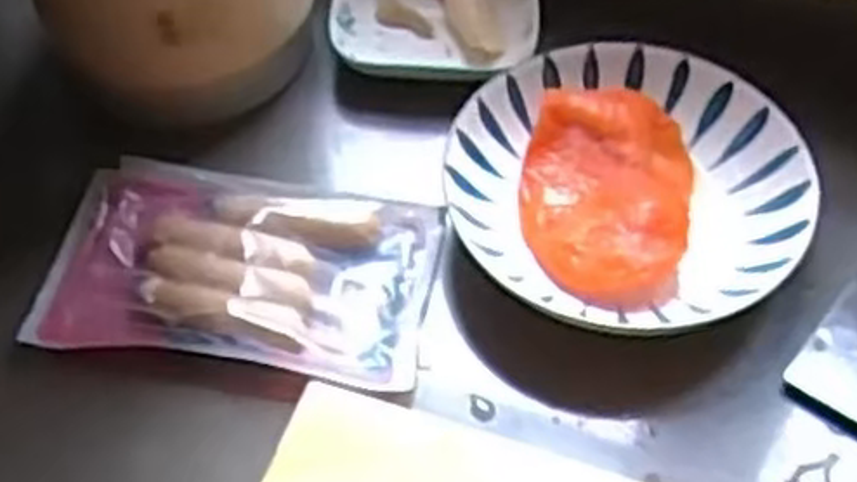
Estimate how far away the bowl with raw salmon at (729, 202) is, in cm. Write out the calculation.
Edges: (443, 193), (822, 193)
Actual size: about 18.9 cm
Size in the image = 822 - 443 = 379 px
Focal length: about 1200 px
Distance = focal length * actual size / size in the image = 1200 * 18.9 / 379 = 59.8 cm
